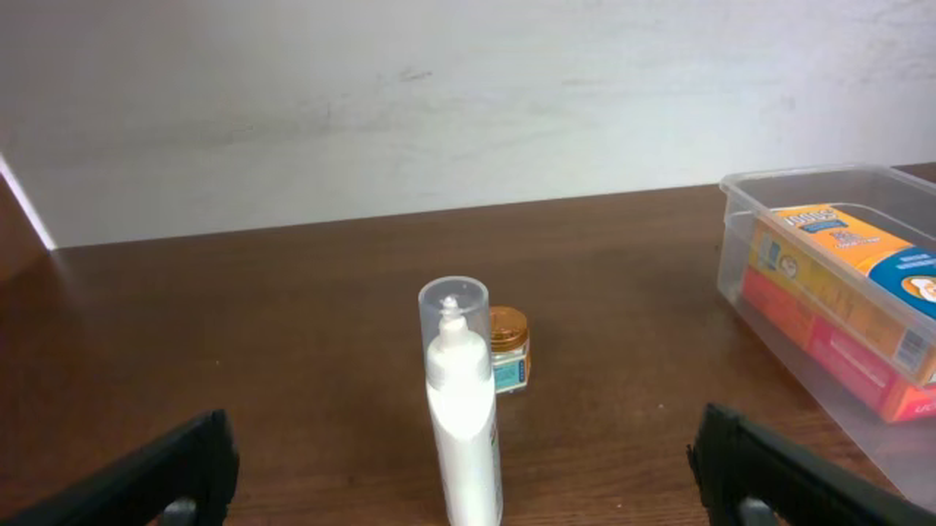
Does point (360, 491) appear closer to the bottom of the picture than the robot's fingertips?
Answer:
yes
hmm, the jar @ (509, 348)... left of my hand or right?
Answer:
right
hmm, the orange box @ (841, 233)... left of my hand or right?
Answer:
right
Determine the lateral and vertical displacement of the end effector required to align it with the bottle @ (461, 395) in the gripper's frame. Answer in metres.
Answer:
left 0.002 metres and down 0.061 metres
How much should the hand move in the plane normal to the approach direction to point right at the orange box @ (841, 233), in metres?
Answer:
right 0.253 metres and down 0.049 metres
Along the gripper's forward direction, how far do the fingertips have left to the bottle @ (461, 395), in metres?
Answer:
approximately 0.079 metres
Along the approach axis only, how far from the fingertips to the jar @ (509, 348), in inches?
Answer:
approximately 7.3 inches
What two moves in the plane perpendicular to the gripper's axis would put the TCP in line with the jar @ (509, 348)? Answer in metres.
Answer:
right 0.027 metres and down 0.114 metres
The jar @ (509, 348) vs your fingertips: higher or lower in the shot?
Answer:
higher
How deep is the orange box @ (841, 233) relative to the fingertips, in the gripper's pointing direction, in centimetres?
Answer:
approximately 22.5 centimetres
